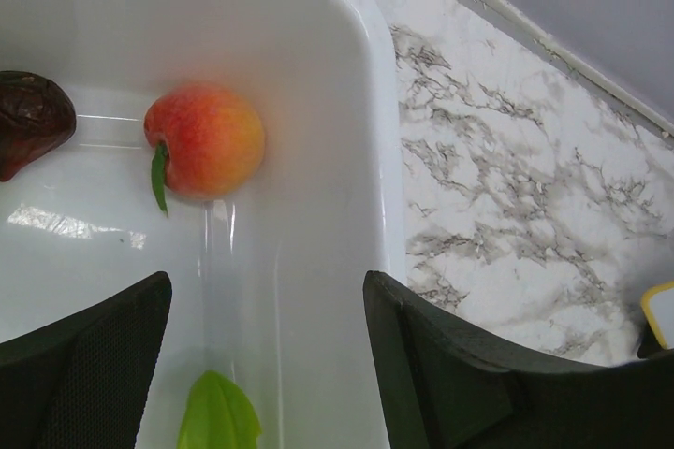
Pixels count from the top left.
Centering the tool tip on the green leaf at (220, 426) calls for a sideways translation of 3.3 centimetres left.
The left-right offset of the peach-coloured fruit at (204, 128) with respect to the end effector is 3.8 centimetres left.
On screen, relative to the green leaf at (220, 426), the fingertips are higher.
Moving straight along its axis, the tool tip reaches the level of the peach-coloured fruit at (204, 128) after 11.0 centimetres.
